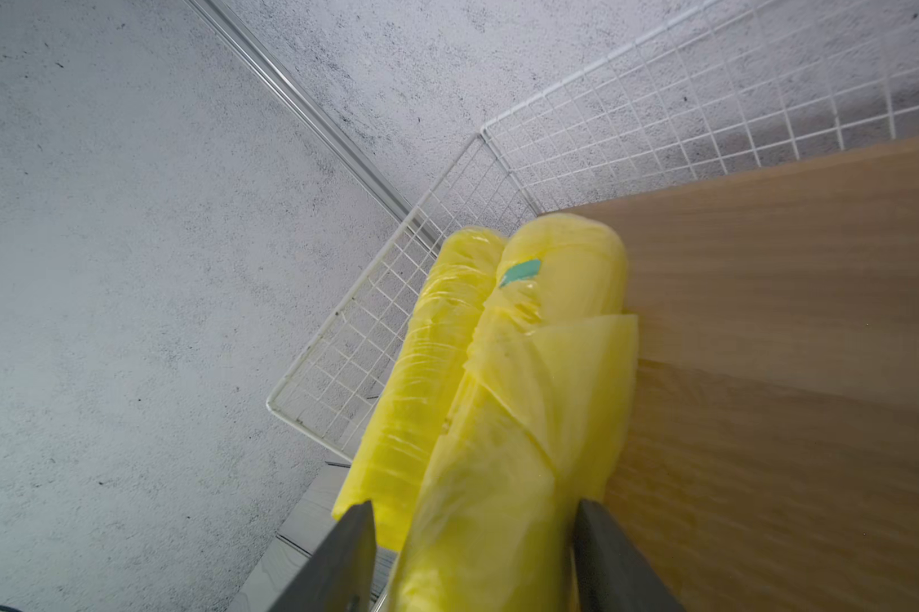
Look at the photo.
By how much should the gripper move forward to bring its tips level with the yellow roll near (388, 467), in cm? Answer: 3 cm
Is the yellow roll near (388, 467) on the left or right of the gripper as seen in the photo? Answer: left
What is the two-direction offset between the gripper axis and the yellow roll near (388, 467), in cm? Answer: left by 3 cm / down by 2 cm
